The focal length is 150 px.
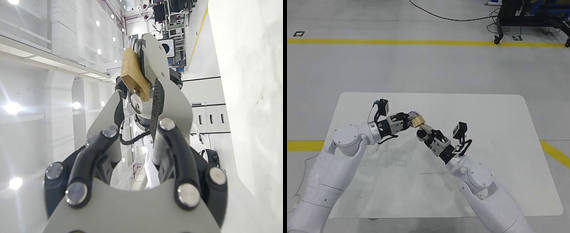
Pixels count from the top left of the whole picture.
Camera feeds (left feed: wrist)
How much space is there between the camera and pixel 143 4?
17.163 feet

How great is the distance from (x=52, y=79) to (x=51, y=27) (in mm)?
1408

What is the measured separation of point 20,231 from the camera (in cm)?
310.0

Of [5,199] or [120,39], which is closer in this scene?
[5,199]

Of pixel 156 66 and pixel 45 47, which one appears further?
pixel 45 47

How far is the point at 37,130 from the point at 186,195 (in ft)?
13.405

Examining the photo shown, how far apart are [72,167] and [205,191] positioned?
6.2 cm

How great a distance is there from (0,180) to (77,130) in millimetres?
1966

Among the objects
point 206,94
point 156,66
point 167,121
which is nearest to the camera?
point 167,121

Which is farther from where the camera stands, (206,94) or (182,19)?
(182,19)

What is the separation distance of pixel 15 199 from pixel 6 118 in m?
1.712

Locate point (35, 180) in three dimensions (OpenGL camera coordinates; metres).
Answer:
(-2.404, -1.479, -3.367)

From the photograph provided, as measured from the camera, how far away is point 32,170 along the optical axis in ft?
10.802

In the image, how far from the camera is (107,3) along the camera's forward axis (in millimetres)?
5260

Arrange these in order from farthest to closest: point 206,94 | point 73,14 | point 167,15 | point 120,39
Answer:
point 120,39 > point 167,15 > point 73,14 > point 206,94

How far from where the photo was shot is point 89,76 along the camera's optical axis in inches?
180.17

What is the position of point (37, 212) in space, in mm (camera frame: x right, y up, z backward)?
(-2375, -2226, -3422)

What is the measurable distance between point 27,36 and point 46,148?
2.653 meters

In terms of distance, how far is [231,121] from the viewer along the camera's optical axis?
0.505 metres

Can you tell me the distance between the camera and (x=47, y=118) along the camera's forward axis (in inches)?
133.42

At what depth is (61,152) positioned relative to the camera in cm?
365.8

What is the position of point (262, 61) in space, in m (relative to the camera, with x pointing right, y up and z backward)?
(0.221, 0.100, -0.272)

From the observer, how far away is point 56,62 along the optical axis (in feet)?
9.860
